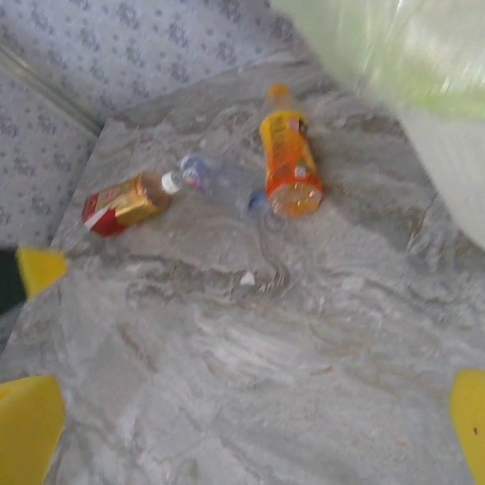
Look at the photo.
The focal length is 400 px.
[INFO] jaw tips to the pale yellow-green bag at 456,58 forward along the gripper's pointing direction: 0.087 meters.
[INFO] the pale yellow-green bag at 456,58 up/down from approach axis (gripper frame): 0.072 meters up.
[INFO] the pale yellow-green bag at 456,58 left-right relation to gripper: Right.
